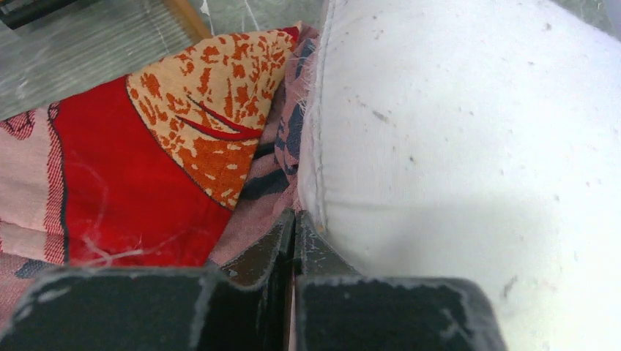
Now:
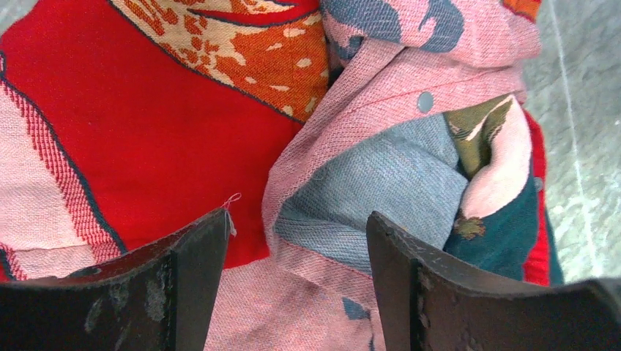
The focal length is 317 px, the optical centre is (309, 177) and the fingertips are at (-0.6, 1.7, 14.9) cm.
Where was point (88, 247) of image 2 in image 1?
[46, 234]
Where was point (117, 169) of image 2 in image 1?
[89, 192]
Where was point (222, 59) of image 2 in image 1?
[183, 149]
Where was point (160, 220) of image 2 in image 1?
[98, 232]
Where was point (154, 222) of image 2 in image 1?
[93, 232]
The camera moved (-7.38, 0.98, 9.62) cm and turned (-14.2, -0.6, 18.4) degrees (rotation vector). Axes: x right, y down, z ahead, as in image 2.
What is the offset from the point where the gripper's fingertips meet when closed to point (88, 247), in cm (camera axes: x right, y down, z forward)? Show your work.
In image 1: (46, 234)
Lens distortion: small, but the parallax is too slight for a reliable depth
Depth ≈ 15.5 cm
Right of the camera ≈ -11.0 cm
Down from the camera ≈ 3.5 cm
From the fingertips = (right, down, depth) - fingertips = (-11.0, 3.5, 15.5) - (-0.6, 1.7, 14.9) = (-10.4, 1.8, 0.6) cm
Between the fingers? no
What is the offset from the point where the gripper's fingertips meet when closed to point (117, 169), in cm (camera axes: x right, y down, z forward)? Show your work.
In image 1: (89, 192)
Lens distortion: small, but the parallax is too slight for a reliable depth
Depth ≈ 16.2 cm
Right of the camera = (x - centre x) × depth / focal length = (117 - 309) × 16.2 / 317 = -9.8 cm
Down from the camera = (y - centre y) × depth / focal length = (169 - 177) × 16.2 / 317 = -0.4 cm
From the fingertips = (right, down, depth) - fingertips = (-9.8, -0.4, 16.2) - (-0.6, 1.7, 14.9) = (-9.2, -2.1, 1.3) cm
Between the fingers? no
